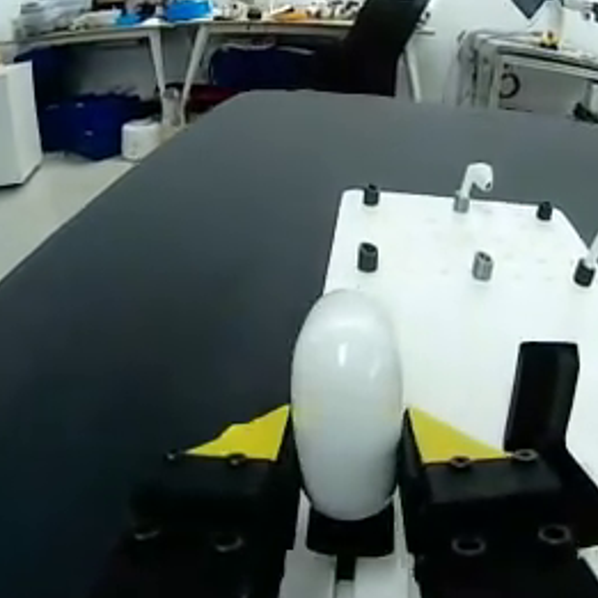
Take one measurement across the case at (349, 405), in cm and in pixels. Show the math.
True span ≈ 2.5 cm
Edges: (289, 405), (404, 405)
Span in pixels = 404 - 289 = 115 px
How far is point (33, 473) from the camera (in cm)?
12.7
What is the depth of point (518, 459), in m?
0.081
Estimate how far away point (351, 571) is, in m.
0.110
